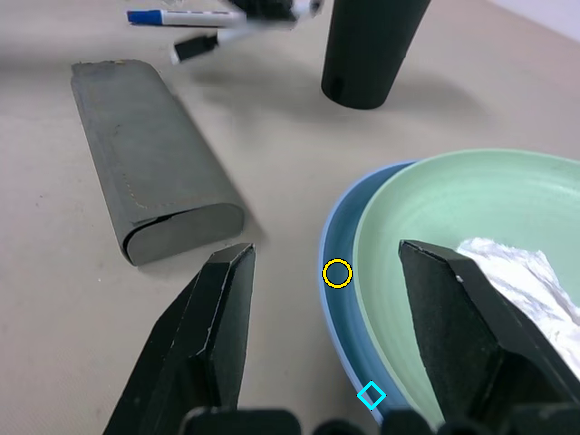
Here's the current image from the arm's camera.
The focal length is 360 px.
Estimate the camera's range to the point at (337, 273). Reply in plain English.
The camera is 0.151 metres from the point at (337, 273).
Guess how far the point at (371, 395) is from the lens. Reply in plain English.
Close to 0.118 metres.
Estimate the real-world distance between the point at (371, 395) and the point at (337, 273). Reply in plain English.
roughly 0.049 metres
